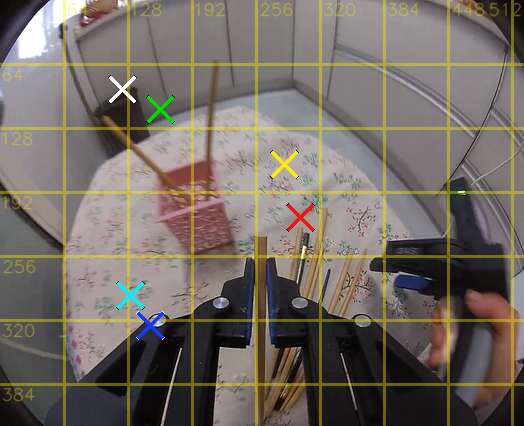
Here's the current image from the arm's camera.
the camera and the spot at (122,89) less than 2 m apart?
Yes.
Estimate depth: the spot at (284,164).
About 0.370 m.
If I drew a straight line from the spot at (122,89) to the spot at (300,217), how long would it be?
About 1.168 m.
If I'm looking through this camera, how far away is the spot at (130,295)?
About 0.234 m.
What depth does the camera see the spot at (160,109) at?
About 0.973 m.
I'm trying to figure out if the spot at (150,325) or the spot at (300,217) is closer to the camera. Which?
The spot at (150,325).
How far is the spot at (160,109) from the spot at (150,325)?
About 1.258 m.
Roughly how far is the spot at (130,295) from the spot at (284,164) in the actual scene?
About 0.345 m.
